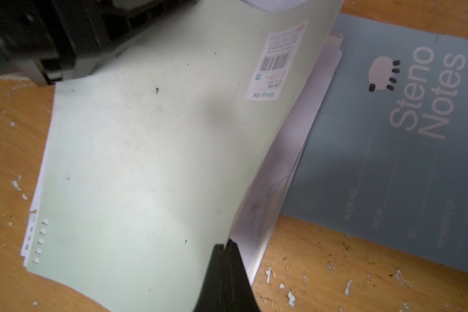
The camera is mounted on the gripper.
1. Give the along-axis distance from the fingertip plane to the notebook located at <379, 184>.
Roughly 0.047 m.
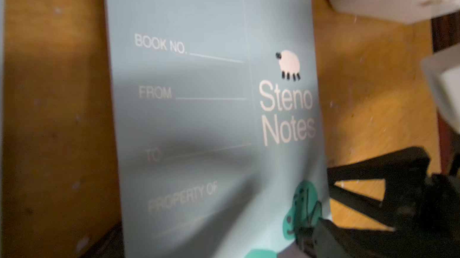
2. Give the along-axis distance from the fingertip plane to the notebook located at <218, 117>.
Roughly 0.032 m.
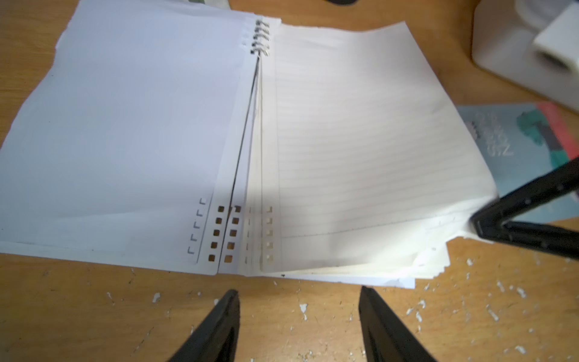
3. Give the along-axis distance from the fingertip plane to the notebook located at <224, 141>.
Roughly 0.131 m.
